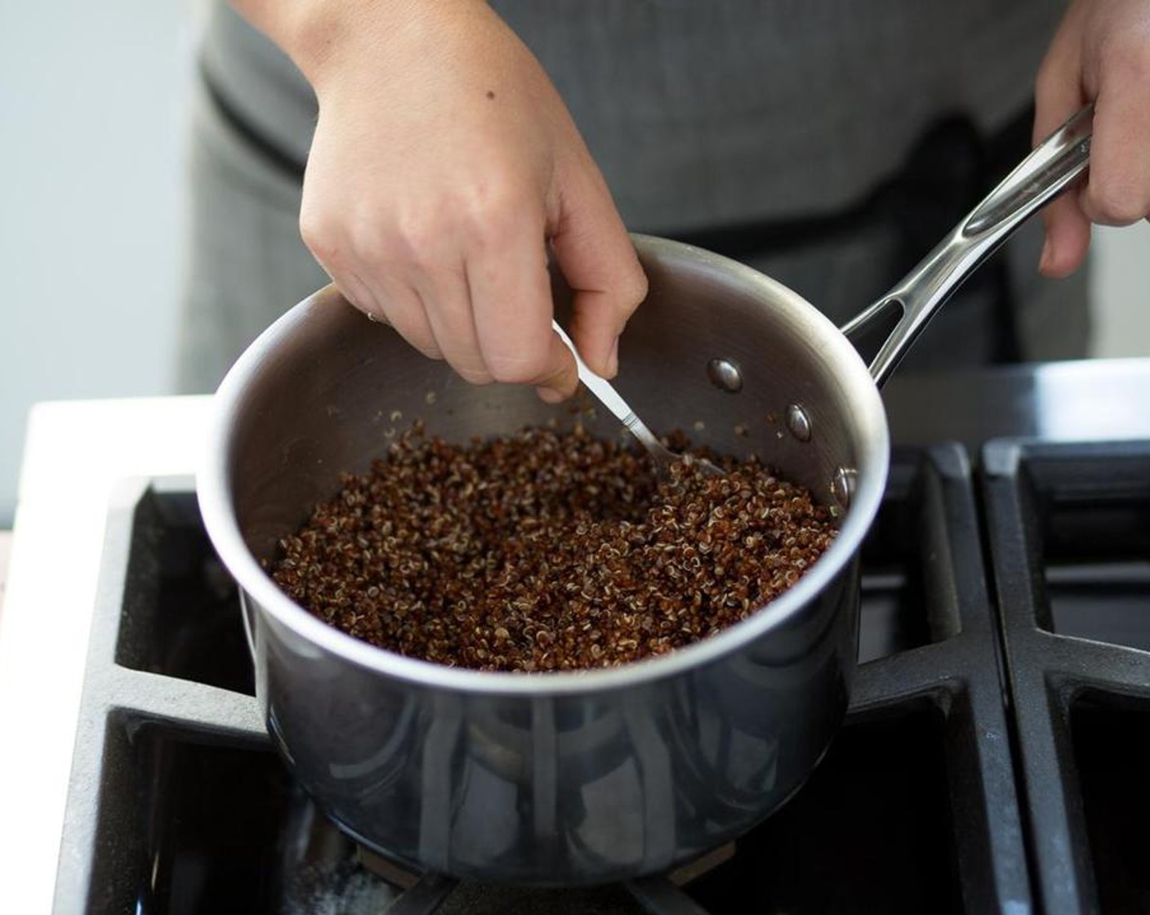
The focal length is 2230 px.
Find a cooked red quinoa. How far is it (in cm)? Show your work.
Position in the image: (544, 552)
Endpoints: (273, 566), (834, 534)
Size in pixels = sqrt((834 - 273)^2 + (566 - 534)^2) = 562 px
Real size ≈ 18.1 cm
Distance from the camera = focal length * real size / size in pixels = 2230 * 18.1 / 562 = 71.8 cm
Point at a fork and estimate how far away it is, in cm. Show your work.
Position in the image: (631, 418)
Endpoints: (551, 326), (721, 475)
Size in pixels = sqrt((721 - 551)^2 + (475 - 326)^2) = 226 px
Real size ≈ 7.5 cm
Distance from the camera = focal length * real size / size in pixels = 2230 * 7.5 / 226 = 74.0 cm
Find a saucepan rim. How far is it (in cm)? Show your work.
Position in the image: (582, 678)
Endpoints: (220, 551), (887, 470)
Size in pixels = sqrt((887 - 220)^2 + (551 - 470)^2) = 672 px
Real size ≈ 18.5 cm
Distance from the camera = focal length * real size / size in pixels = 2230 * 18.5 / 672 = 61.4 cm
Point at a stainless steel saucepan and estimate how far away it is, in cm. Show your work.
Position in the image: (584, 725)
Endpoints: (287, 760), (1088, 152)
Size in pixels = sqrt((1088 - 287)^2 + (760 - 152)^2) = 1006 px
Real size ≈ 28.5 cm
Distance from the camera = focal length * real size / size in pixels = 2230 * 28.5 / 1006 = 63.2 cm
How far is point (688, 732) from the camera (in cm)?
60.5
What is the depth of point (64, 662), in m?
0.722
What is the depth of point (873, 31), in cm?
88.8
